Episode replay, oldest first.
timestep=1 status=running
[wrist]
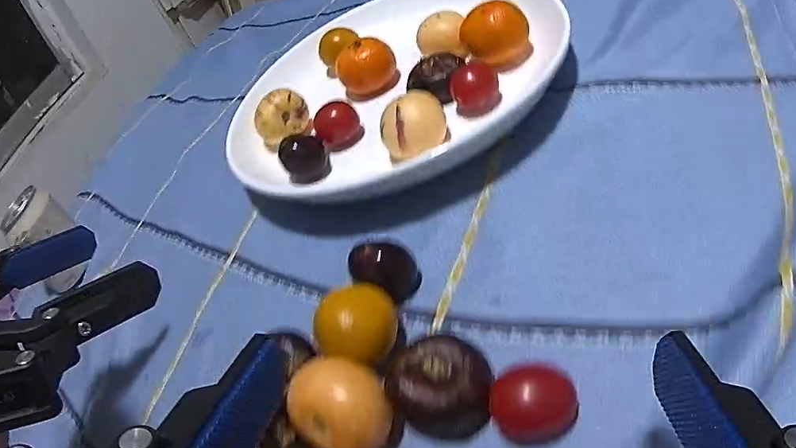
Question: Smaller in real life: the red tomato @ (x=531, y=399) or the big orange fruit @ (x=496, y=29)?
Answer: the red tomato

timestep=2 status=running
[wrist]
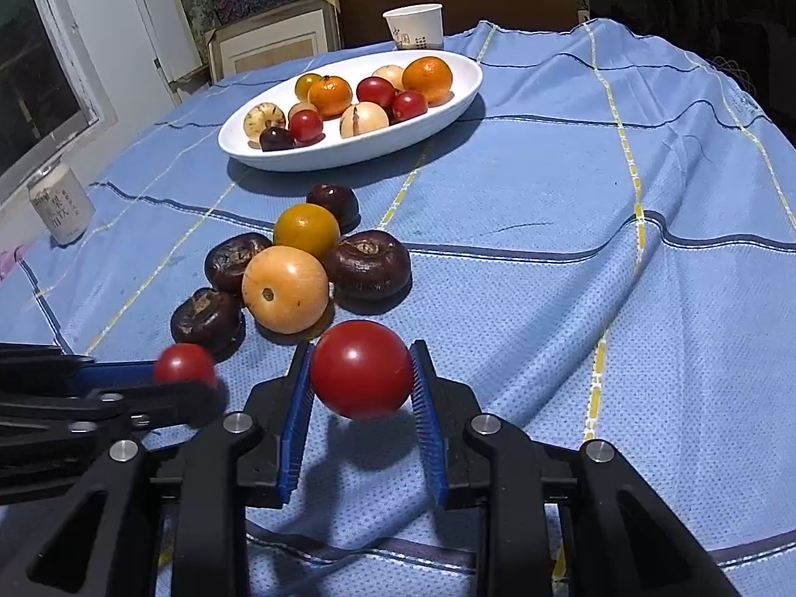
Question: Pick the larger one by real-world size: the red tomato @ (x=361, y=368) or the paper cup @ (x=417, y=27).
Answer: the paper cup

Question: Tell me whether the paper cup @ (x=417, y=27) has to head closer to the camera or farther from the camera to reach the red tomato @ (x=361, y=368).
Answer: closer

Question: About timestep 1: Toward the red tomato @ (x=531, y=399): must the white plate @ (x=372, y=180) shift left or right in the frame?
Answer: right

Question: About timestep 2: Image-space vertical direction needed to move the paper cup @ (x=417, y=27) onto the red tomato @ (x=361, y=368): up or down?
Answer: down

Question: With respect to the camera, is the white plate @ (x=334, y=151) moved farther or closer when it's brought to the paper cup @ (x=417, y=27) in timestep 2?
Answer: farther

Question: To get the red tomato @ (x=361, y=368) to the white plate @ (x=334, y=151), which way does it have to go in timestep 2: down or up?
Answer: up

